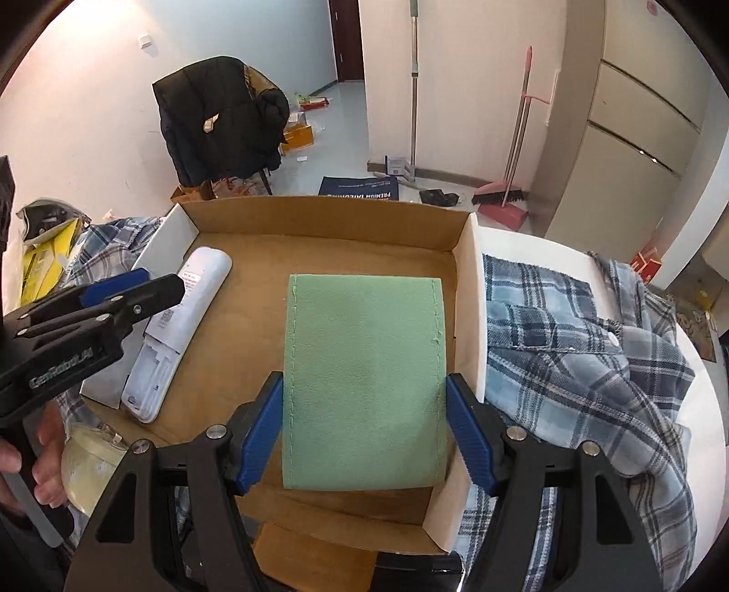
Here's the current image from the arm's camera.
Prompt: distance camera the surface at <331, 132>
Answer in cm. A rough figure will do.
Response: around 197 centimetres

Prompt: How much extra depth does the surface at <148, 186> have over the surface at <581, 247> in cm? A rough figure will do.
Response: around 30 centimetres

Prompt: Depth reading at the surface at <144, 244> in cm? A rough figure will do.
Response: around 22 centimetres

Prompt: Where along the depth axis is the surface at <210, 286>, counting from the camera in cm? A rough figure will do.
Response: around 18 centimetres

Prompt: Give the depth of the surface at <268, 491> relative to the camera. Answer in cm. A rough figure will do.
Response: around 12 centimetres

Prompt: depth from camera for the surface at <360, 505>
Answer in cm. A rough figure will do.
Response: around 12 centimetres

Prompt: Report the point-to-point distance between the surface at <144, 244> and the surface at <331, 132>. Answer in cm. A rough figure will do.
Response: around 220 centimetres

